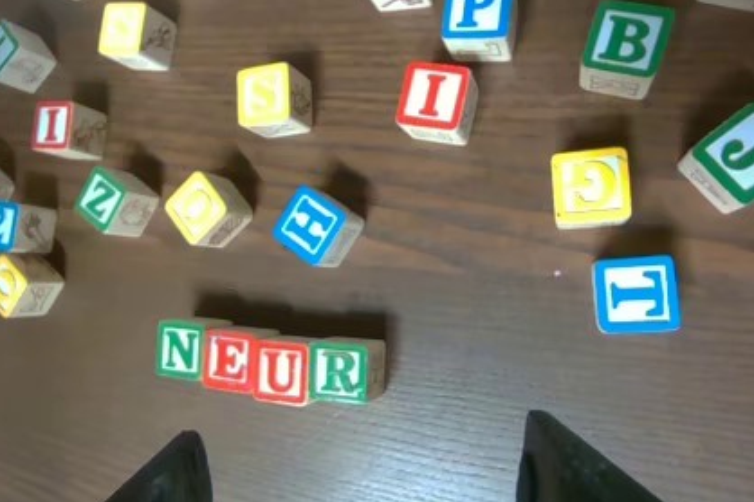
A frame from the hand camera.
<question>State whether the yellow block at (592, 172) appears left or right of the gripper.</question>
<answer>right</answer>
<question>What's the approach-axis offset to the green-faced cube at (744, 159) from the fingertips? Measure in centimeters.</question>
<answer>15.2 centimeters</answer>
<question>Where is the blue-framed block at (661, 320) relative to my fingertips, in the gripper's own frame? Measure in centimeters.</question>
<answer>12.5 centimeters to the right, 4.9 centimeters down, 13.2 centimeters forward</answer>
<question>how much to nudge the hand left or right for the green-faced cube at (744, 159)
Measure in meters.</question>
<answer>0.154 meters to the right</answer>
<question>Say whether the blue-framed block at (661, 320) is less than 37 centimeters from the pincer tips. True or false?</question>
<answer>true</answer>
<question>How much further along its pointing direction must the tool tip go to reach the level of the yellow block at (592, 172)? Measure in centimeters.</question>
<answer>16.7 centimeters</answer>
